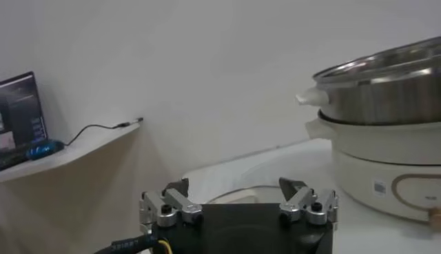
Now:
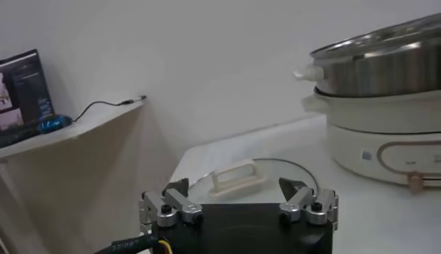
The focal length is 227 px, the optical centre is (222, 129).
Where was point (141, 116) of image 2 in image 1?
[137, 139]
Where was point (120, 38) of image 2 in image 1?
[118, 60]
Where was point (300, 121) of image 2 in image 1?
[303, 143]
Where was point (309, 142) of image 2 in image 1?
[313, 167]
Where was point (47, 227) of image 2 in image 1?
out of view
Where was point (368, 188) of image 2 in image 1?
[383, 223]
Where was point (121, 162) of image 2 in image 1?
[116, 186]
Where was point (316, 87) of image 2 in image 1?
[320, 111]
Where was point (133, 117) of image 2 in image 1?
[129, 140]
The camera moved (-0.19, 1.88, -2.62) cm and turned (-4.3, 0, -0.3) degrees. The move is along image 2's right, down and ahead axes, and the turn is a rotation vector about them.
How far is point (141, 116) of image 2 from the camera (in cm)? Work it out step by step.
In image 1: (137, 139)
Lens distortion: small
With the camera's turn undone = (137, 139) rotated by (4.3, 0, 0.3) degrees = (137, 122)
Parallax in y = 122 - 116 = 6 px, too small to triangulate
Depth by eye ≈ 79.4 cm
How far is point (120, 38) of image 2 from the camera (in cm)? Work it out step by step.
In image 1: (118, 60)
Lens distortion: small
With the camera's turn undone = (118, 60) rotated by (4.3, 0, 0.3) degrees = (116, 40)
Parallax in x = 116 - 120 = -4 px, too small to triangulate
Depth by eye ≈ 72.0 cm
